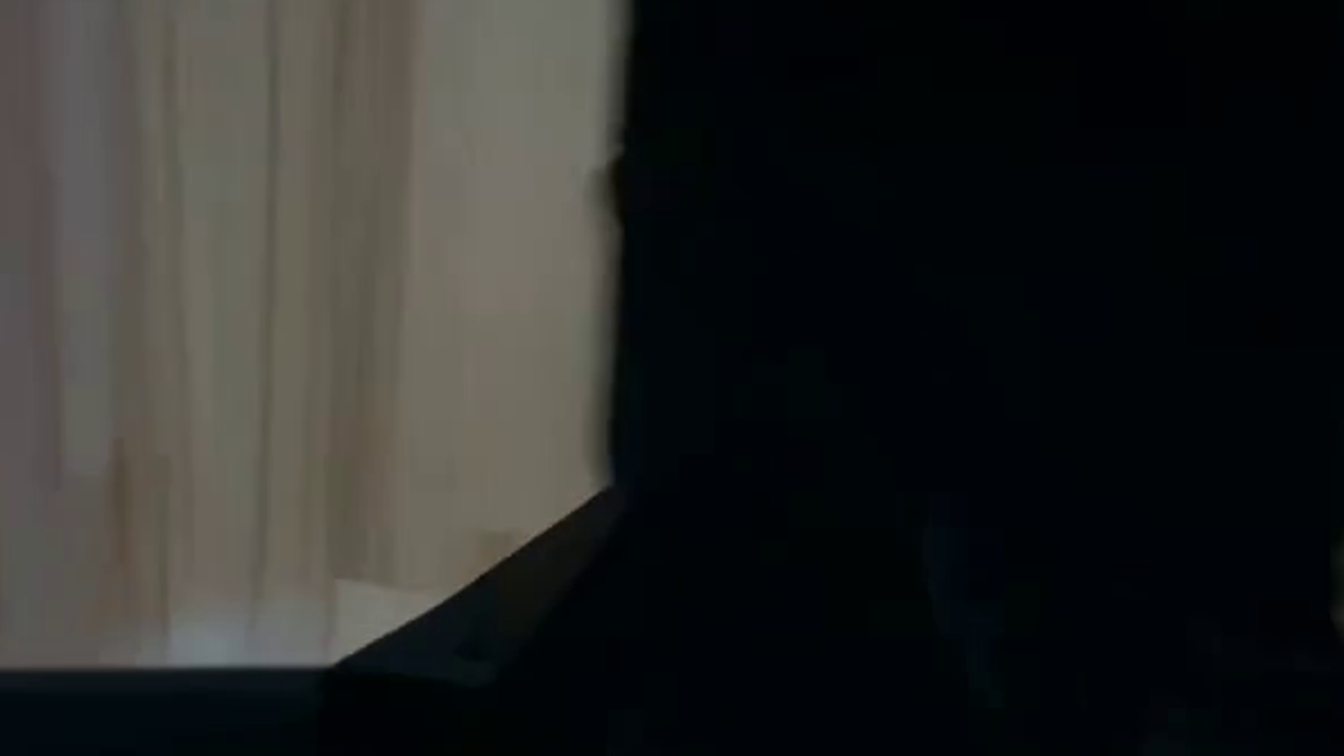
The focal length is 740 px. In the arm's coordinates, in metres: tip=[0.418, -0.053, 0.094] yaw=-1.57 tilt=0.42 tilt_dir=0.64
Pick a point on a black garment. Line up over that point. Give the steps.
Black garment: pixel (998, 277)
Spot straight below the gripper: (839, 471)
Error right in the picture ≈ 0.037 m
Error up in the picture ≈ 0.046 m
Picture right, in the arm's axes = (cos(yaw), sin(yaw)) = (cos(-1.57), sin(-1.57)) = (0.001, -1.000)
Picture up, in the arm's axes = (-sin(yaw), cos(yaw)) = (1.000, 0.001)
Move = error right × picture right + error up × picture up = 0.037 × (0.001, -1.000) + 0.046 × (1.000, 0.001) = (0.046, -0.037) m
Goal = tip + move = (0.418, -0.053) + (0.046, -0.037) = (0.464, -0.090) m
Length of the move = √(0.046² + (-0.037)²) = 0.059 m
Lined up to begin with (within 0.02 m)? 0.059 ≥ 0.02, so no
